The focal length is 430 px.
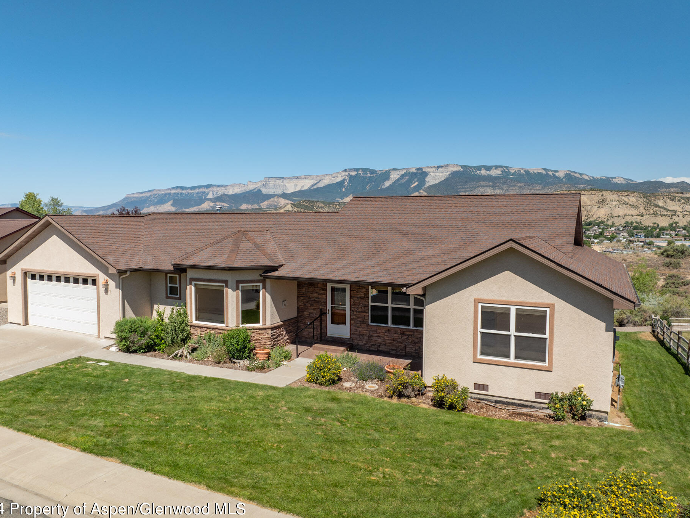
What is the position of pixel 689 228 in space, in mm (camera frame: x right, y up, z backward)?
(62769, 5609, -79857)

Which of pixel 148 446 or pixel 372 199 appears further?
pixel 372 199

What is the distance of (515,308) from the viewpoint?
36.3 ft

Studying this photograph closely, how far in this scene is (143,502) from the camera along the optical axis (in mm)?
6747

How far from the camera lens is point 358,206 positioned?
62.7 feet

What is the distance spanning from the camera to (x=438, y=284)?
1173 cm

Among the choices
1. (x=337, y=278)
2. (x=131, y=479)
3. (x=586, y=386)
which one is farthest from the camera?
(x=337, y=278)

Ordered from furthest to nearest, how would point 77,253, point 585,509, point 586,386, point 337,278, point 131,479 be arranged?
point 77,253 > point 337,278 > point 586,386 > point 131,479 > point 585,509

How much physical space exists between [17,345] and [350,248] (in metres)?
12.9

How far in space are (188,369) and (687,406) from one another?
46.7 feet

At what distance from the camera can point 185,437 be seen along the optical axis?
891 cm

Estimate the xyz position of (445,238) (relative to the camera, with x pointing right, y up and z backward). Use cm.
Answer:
(357, 71, -1547)

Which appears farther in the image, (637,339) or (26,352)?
(637,339)

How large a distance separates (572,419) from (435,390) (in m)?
3.21

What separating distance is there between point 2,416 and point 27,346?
693 centimetres

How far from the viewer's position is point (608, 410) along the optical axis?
10335mm

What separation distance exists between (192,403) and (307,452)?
392 cm

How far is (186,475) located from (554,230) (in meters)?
12.9

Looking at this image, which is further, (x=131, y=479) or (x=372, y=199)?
(x=372, y=199)

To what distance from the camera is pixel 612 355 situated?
10.4 meters

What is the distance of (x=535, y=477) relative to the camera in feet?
25.2

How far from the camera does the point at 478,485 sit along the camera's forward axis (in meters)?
7.36

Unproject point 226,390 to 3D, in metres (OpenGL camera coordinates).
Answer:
(-3.23, -3.58, -11.81)
